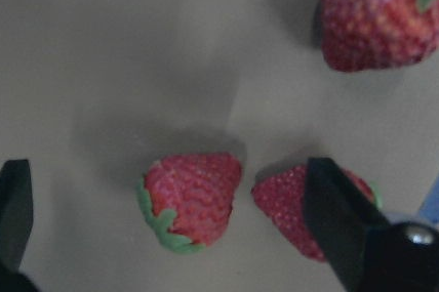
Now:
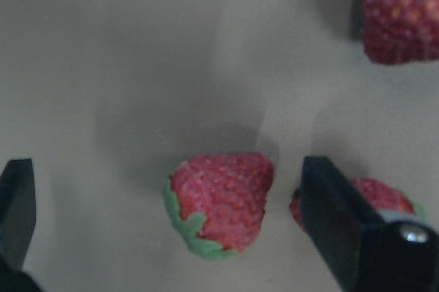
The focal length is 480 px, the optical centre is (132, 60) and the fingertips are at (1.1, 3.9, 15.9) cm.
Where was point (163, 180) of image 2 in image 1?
[137, 178]
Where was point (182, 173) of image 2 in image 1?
[155, 172]
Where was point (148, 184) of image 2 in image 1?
[122, 182]
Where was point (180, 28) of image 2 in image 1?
[153, 36]
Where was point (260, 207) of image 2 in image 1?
[227, 203]
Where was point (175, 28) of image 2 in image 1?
[149, 36]
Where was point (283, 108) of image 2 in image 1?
[250, 110]
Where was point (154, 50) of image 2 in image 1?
[129, 56]
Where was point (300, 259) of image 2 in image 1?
[265, 252]
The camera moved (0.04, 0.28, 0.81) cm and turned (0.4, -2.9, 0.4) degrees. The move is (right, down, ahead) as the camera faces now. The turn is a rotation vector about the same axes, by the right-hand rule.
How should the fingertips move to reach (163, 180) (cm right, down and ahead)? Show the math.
In image 1: (137, 178)
Lens distortion: small
With the camera's turn undone = (137, 178) rotated by (-0.4, 2.9, -0.4) degrees = (162, 182)
Shift in y = 182 − 180 = 2 px, too small to triangulate
Depth ≈ 16.5 cm
Right of the camera = (x − centre x) × depth ÷ focal length = (163 − 132) × 16.5 ÷ 480 = 1.1 cm
Down from the camera = (y − centre y) × depth ÷ focal length = (180 − 60) × 16.5 ÷ 480 = 4.1 cm
Offset = (right, down, depth) − fingertips = (1.1, 4.1, 16.5) − (1.1, 3.9, 15.9) = (0.0, 0.2, 0.6) cm
Is that point where the fingertips would close? maybe
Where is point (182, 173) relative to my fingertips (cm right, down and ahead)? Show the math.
In image 1: (155, 172)
Lens distortion: small
With the camera's turn undone = (155, 172) rotated by (-0.4, 2.9, -0.4) degrees = (180, 176)
Shift in y = 176 − 173 = 3 px, too small to triangulate
Depth ≈ 14.3 cm
Right of the camera = (x − centre x) × depth ÷ focal length = (182 − 132) × 14.3 ÷ 480 = 1.5 cm
Down from the camera = (y − centre y) × depth ÷ focal length = (173 − 60) × 14.3 ÷ 480 = 3.4 cm
Offset = (right, down, depth) − fingertips = (1.5, 3.4, 14.3) − (1.1, 3.9, 15.9) = (0.4, -0.5, -1.6) cm
Is that point where the fingertips would close? yes
